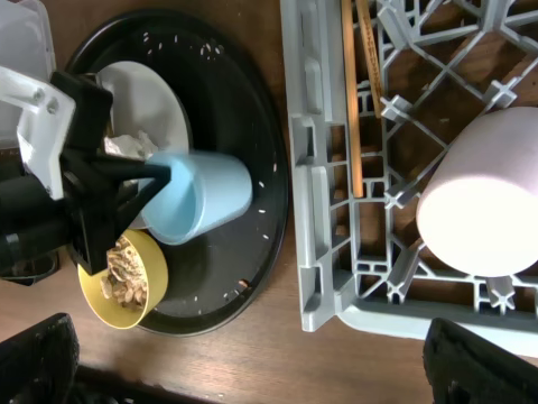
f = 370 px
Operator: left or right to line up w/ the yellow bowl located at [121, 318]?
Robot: The yellow bowl? left.
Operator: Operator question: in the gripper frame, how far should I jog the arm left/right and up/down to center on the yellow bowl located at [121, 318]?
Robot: Move 6.1 in left and 9.3 in down.
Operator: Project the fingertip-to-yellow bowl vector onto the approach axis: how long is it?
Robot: The yellow bowl is 10.4 in ahead.
